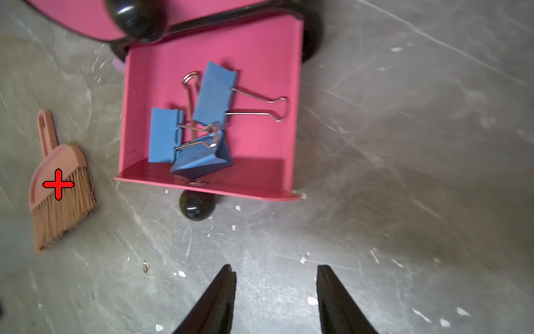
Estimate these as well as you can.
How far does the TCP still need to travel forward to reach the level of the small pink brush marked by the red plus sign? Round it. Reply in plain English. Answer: The approach depth from the fingertips to the small pink brush marked by the red plus sign is about 6 inches.
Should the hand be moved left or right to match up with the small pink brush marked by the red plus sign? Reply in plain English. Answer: To center on the small pink brush marked by the red plus sign, the arm must translate left.
